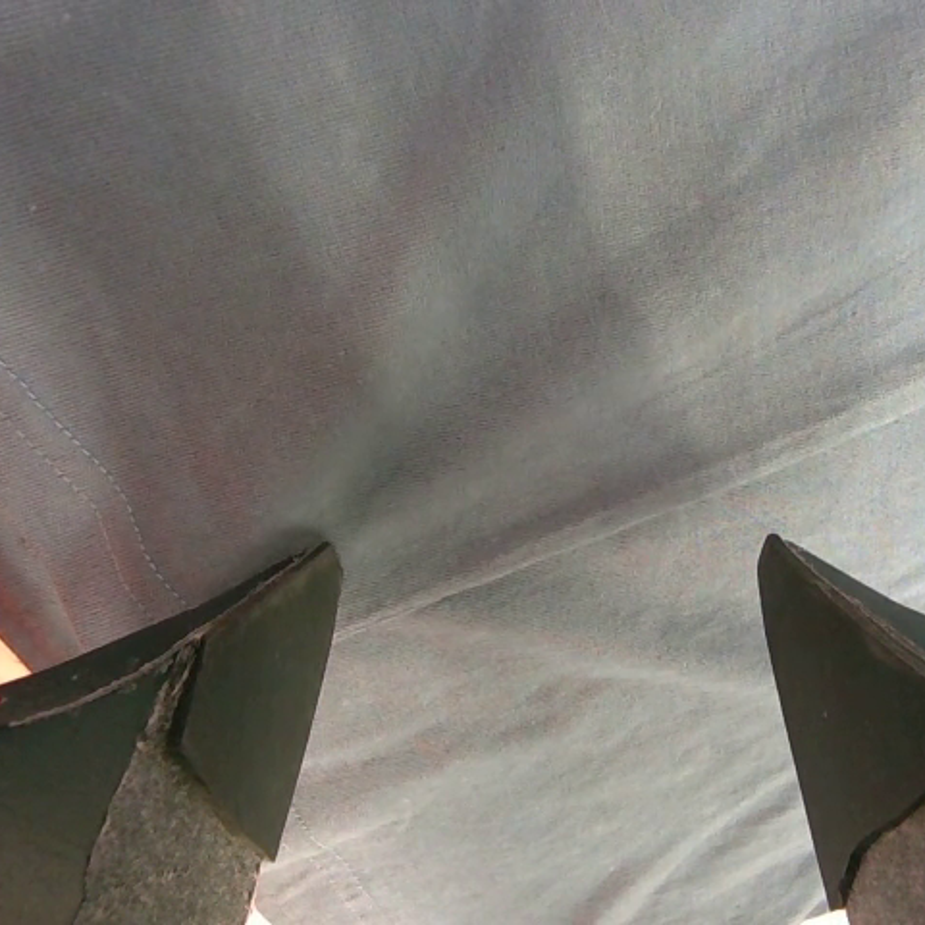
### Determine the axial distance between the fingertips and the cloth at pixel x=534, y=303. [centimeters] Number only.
3.2

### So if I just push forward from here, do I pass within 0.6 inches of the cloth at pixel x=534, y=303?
no

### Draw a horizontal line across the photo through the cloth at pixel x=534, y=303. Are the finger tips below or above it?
below

